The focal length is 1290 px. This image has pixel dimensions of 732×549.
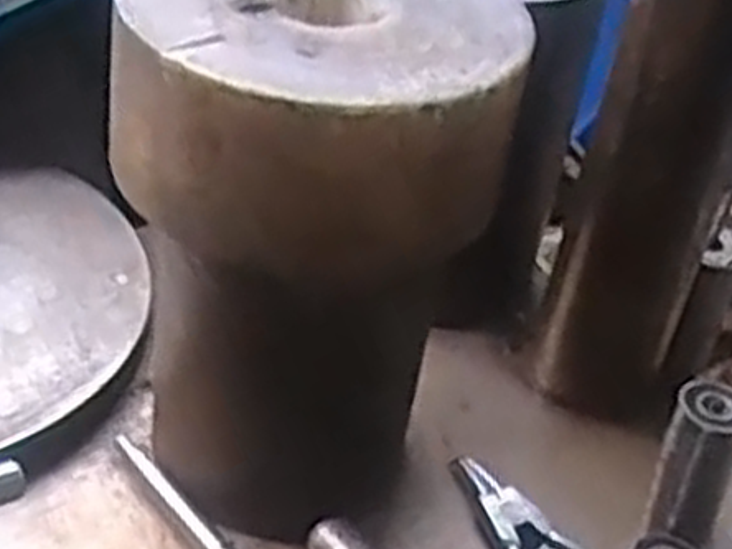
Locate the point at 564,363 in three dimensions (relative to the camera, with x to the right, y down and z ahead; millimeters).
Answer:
(96, 43, 629)

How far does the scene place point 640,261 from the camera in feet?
1.95

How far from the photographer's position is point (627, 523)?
57.5 cm

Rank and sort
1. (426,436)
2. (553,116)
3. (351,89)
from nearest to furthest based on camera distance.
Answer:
(351,89) < (426,436) < (553,116)

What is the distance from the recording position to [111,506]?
1.775 feet

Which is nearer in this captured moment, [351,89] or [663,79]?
[351,89]

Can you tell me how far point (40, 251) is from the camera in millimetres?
647

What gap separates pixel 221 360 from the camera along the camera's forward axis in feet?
1.62

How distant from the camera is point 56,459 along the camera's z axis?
559 millimetres

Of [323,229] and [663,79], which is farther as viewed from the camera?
[663,79]

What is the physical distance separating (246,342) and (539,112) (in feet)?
0.82

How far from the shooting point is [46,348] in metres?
0.58

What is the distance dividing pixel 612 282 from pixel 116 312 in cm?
23.3

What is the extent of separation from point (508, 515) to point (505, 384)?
10.1 centimetres

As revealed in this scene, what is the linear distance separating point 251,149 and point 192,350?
11.7 cm

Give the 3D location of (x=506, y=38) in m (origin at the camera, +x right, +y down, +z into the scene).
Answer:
(0.048, -0.081, 0.450)

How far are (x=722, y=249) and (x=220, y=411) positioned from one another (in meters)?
0.27

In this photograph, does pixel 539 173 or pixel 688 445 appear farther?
pixel 539 173

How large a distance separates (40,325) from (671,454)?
290 millimetres

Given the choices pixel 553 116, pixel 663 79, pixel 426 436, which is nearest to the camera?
pixel 663 79

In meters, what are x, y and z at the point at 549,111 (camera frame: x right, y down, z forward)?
(0.093, -0.083, 0.663)

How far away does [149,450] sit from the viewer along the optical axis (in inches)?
22.37

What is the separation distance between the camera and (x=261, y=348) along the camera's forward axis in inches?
19.05
